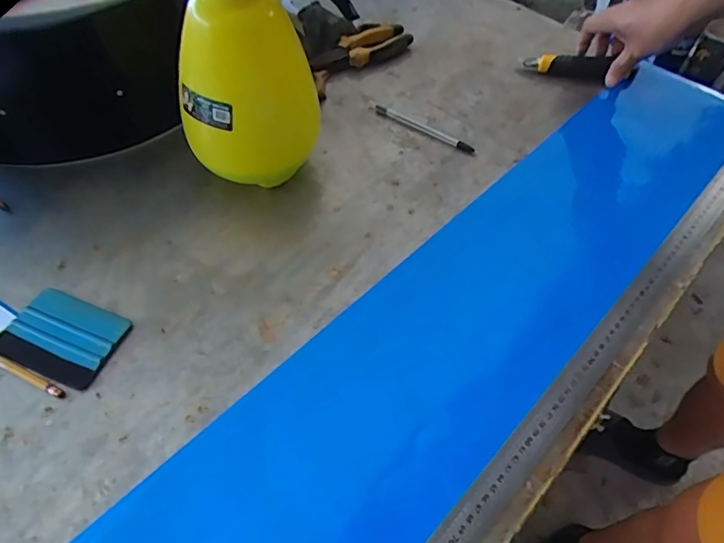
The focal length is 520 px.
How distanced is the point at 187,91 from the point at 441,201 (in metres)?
0.278

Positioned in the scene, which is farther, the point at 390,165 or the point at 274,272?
the point at 390,165

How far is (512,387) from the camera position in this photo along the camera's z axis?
698mm

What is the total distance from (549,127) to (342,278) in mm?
337

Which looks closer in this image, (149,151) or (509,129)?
(149,151)

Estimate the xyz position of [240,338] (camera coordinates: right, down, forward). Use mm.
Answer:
(-110, 60, 467)

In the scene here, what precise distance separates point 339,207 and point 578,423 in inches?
12.09

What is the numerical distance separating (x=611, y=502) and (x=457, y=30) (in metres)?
0.934

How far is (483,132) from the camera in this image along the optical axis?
649 millimetres

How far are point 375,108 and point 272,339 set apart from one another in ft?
1.132

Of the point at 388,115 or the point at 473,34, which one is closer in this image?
the point at 388,115

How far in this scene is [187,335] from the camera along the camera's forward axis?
0.470 m

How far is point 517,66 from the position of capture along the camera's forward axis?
2.399 feet

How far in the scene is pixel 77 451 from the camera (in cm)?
40.4

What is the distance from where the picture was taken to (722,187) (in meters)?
0.598

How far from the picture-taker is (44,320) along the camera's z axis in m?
0.463

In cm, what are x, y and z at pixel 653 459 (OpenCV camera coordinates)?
(58.1, 37.4, 104.3)

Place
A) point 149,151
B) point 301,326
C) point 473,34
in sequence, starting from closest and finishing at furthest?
point 301,326, point 149,151, point 473,34

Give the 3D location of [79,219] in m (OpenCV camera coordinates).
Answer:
(-0.291, -0.053, 0.533)

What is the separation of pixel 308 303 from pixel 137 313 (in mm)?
156

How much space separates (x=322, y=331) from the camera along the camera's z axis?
1.562ft

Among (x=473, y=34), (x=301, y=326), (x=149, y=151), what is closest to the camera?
(x=301, y=326)

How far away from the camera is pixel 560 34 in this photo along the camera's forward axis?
788mm
